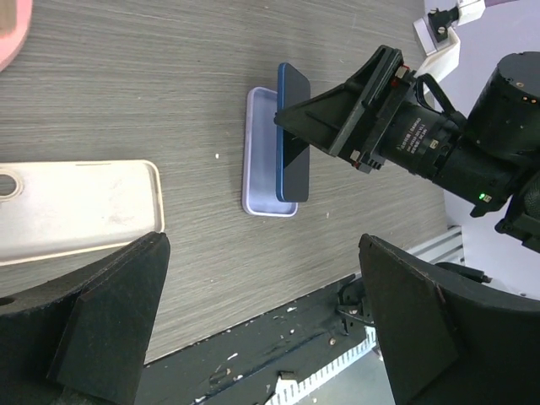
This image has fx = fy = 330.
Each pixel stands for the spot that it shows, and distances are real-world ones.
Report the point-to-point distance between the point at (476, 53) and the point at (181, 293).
Roughly 67.5 cm.
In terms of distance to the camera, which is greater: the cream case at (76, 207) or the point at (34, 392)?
The cream case at (76, 207) sits farther back.
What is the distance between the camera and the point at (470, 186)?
Looks like 27.2 cm.
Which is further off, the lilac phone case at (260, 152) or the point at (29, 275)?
I'd go with the lilac phone case at (260, 152).
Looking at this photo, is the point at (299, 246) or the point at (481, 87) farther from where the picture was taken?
The point at (481, 87), by depth.
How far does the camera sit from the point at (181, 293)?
It's roughly 33.3 cm from the lens.
